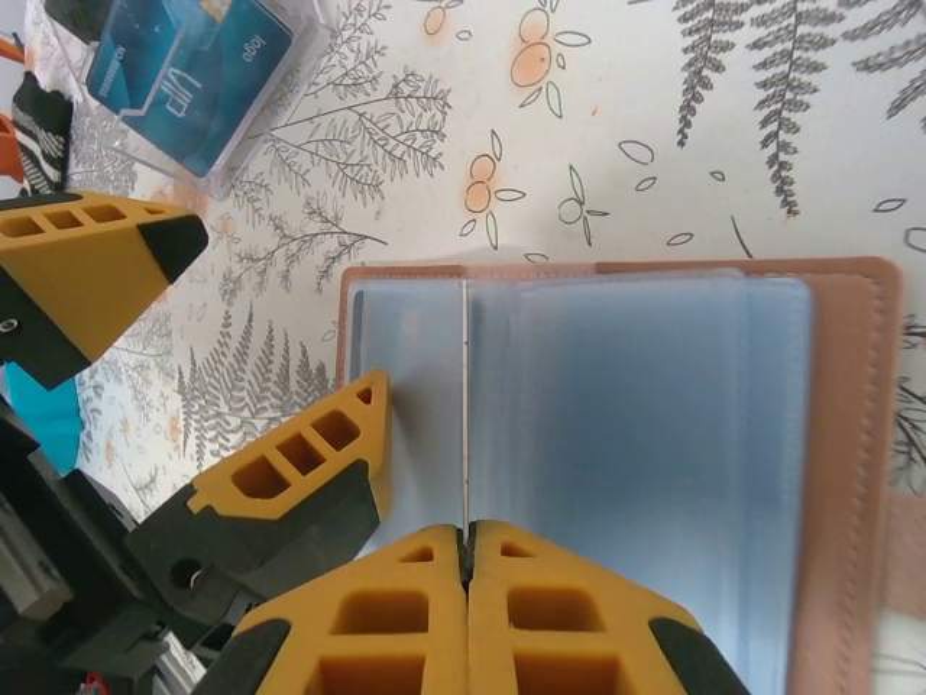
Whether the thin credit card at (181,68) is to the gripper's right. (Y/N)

N

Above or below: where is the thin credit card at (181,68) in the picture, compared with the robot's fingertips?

above

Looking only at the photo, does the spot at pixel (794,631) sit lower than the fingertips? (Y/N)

Y

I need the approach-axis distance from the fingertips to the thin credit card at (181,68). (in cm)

17.6

